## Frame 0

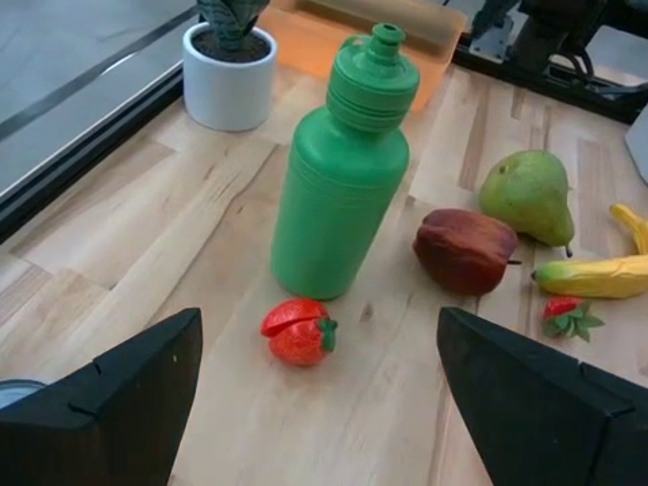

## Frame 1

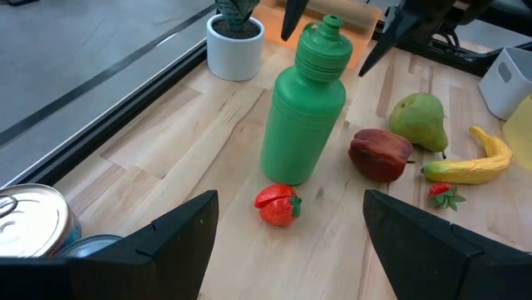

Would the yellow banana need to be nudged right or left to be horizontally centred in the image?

left

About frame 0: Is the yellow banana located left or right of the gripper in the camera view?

right

